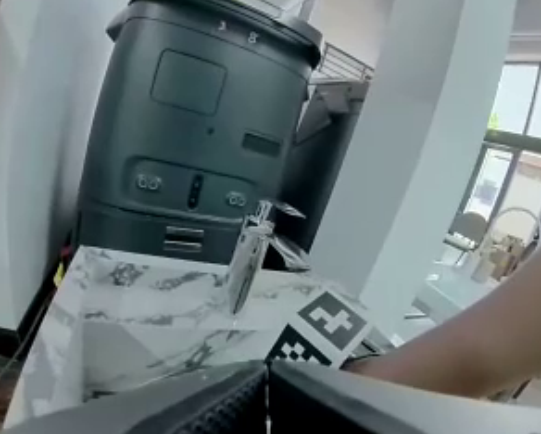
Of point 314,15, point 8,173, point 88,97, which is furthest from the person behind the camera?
point 314,15

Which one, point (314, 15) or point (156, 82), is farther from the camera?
point (314, 15)

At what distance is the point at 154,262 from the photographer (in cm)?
38.0

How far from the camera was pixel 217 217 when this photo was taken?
73.3cm

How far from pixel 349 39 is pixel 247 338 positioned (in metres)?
5.820

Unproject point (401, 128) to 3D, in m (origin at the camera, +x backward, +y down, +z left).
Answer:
(-0.566, -0.192, -0.283)

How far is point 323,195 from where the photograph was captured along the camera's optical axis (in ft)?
3.421

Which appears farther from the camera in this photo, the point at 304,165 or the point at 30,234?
the point at 304,165

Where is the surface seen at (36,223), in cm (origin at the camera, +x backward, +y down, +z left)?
(-64.1, 1.4, 64.9)

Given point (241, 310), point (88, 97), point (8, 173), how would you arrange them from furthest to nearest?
point (88, 97) → point (8, 173) → point (241, 310)

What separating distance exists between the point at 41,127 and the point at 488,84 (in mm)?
1064

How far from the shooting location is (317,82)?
1.078 metres

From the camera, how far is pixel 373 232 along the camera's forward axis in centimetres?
59.2

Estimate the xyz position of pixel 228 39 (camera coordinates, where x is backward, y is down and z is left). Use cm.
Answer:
(-59.4, -41.7, 9.6)

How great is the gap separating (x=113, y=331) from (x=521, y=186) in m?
6.190

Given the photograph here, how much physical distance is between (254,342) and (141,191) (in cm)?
45.5

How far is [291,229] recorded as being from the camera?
112.7cm

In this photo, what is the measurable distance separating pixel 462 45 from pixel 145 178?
0.756 metres

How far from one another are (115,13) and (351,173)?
1.066 m

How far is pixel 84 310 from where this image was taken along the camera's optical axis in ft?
0.937

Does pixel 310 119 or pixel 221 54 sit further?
pixel 310 119

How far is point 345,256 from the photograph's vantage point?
0.662m

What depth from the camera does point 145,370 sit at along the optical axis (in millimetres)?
329
